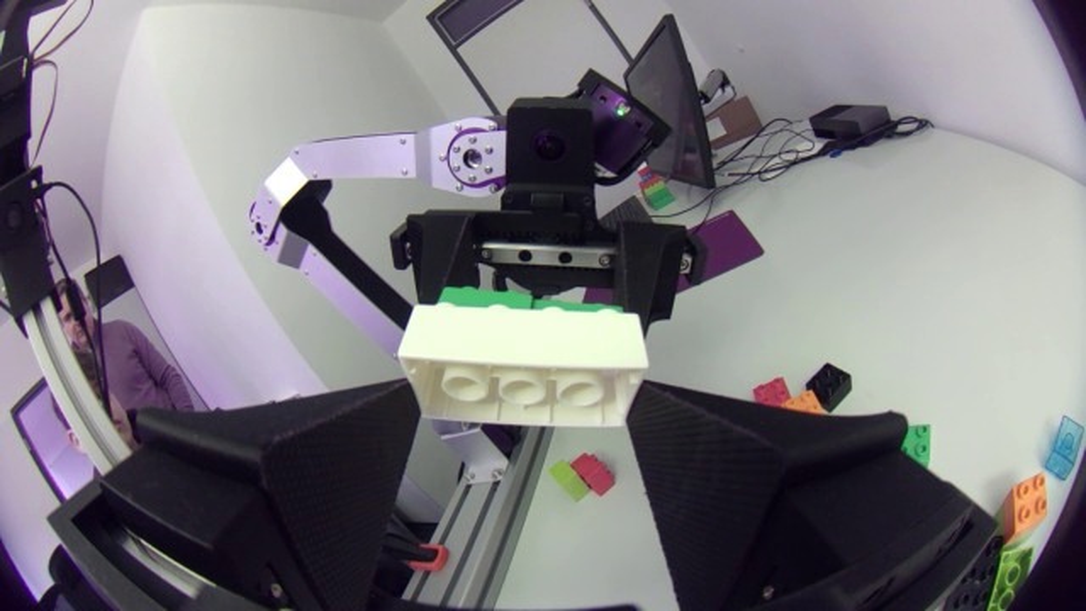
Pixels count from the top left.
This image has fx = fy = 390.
Input: What's the depth to the joined white brick, in centimetres?
Output: About 9.4 cm.
Input: Measure longest side of the joined white brick. Use centimetres.
Output: About 6.5 cm.
